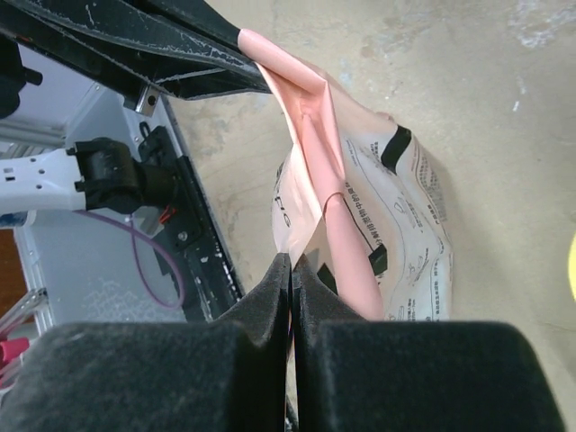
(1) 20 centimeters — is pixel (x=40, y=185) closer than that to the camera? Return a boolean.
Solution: False
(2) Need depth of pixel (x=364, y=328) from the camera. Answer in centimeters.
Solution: 3.5 centimeters
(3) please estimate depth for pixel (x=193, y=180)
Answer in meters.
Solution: 0.533 meters
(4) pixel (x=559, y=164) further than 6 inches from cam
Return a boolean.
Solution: True
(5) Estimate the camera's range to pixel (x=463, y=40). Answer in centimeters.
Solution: 34.2 centimeters
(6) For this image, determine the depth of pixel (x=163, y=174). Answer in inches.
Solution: 20.5 inches
